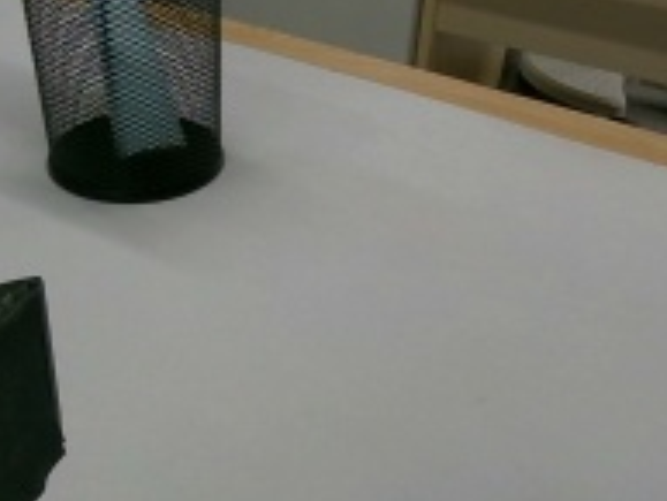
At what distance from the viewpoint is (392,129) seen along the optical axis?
1.359 feet

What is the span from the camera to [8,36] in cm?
49.6

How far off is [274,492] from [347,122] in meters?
0.25

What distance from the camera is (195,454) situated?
0.717ft

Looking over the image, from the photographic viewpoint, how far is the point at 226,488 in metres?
0.21

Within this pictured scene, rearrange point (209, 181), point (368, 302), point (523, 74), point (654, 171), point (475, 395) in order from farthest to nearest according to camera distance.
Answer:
point (523, 74), point (654, 171), point (209, 181), point (368, 302), point (475, 395)

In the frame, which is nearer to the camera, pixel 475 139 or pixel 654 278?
pixel 654 278

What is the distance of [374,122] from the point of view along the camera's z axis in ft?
1.38

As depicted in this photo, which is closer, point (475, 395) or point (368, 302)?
point (475, 395)

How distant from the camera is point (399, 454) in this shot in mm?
224

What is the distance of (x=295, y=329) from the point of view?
268mm

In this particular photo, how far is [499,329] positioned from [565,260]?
0.06 metres

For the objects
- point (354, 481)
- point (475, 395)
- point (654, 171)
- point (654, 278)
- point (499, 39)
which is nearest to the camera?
point (354, 481)

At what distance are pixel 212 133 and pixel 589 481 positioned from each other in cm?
21.7

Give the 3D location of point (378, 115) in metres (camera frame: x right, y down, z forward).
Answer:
(0.026, -0.077, 0.430)

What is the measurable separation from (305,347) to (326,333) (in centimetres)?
1.1

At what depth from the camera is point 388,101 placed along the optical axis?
447mm

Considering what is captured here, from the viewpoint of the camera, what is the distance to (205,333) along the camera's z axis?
0.26 metres

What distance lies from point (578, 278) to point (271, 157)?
161 mm

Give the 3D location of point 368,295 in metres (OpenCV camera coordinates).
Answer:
(0.013, 0.017, 0.287)

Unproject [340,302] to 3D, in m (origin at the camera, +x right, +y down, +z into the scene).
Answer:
(0.003, 0.020, 0.284)

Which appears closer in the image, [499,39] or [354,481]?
[354,481]

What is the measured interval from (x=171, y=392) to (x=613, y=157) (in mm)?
277
